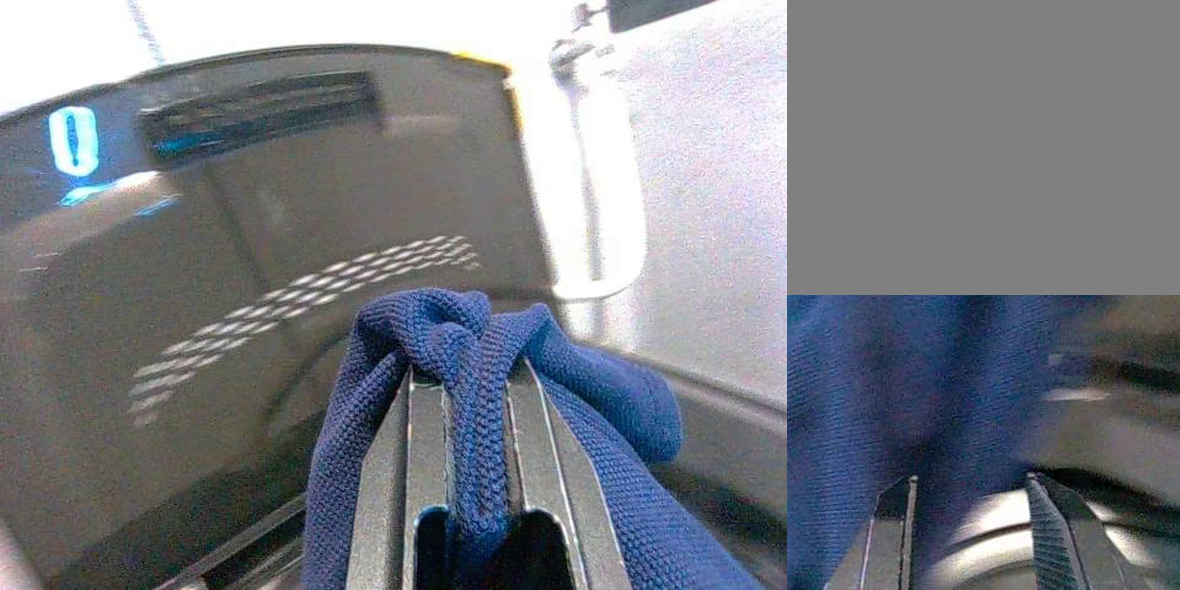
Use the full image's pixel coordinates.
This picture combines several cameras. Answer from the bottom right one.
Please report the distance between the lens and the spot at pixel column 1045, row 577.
9.8 centimeters
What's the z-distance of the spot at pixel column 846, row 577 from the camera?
7.3 centimeters
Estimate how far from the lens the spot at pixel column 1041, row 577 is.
10.1 centimeters
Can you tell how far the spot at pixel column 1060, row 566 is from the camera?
8.8 centimeters
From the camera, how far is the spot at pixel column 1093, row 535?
8.7 centimeters
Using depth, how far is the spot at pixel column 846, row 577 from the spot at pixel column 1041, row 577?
4.3 centimeters
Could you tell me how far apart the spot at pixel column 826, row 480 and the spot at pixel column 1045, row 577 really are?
5.1 centimeters
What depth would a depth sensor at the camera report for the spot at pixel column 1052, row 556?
9.3 centimeters
